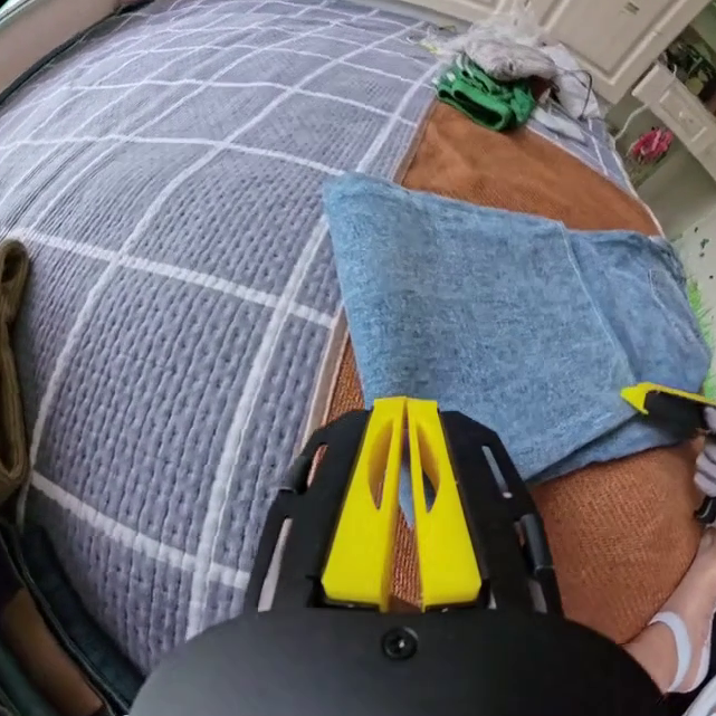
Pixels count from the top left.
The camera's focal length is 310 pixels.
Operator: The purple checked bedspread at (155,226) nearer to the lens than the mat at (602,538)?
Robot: no
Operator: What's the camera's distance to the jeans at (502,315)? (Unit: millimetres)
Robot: about 515 mm
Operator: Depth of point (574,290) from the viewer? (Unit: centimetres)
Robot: about 59.5 cm
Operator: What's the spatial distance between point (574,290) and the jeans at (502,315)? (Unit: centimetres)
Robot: about 25.5 cm
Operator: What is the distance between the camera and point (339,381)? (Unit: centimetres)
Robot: about 42.5 cm
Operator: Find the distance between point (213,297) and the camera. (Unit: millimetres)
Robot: about 440 mm
